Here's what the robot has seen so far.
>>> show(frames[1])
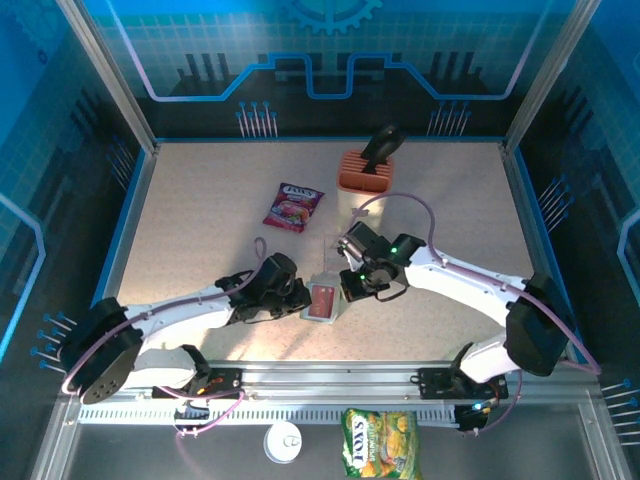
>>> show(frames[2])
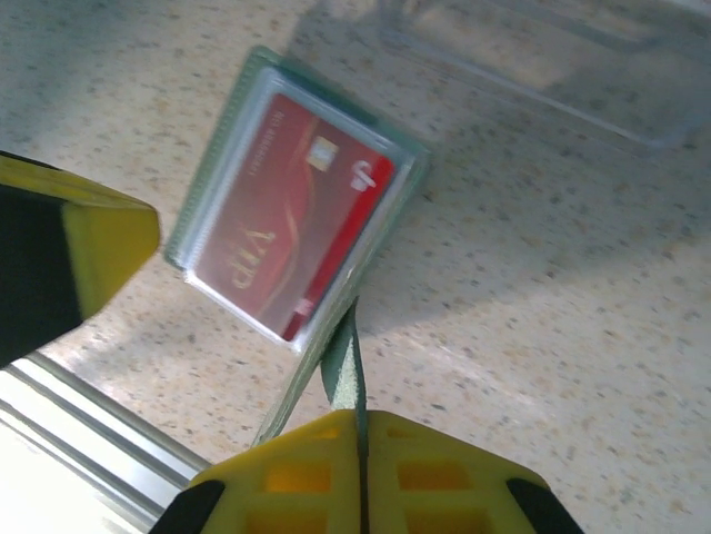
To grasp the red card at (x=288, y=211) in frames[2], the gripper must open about 0.057 m.
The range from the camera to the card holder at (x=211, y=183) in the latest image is 0.190 m.
